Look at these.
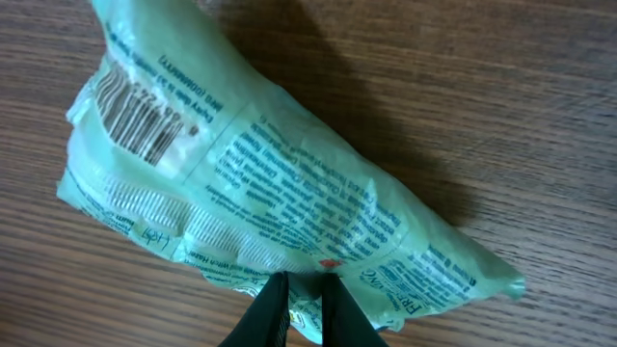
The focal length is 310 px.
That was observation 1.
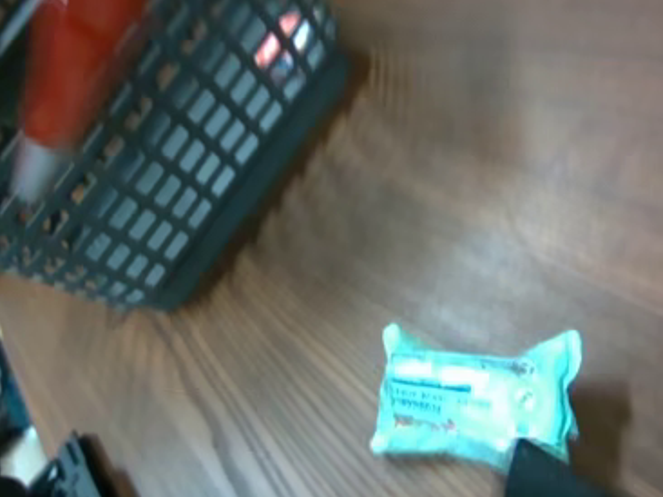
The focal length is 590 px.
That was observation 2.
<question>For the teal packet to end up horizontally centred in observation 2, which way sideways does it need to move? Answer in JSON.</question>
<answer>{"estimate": "left"}</answer>
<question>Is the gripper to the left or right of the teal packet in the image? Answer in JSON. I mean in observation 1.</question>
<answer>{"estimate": "right"}</answer>
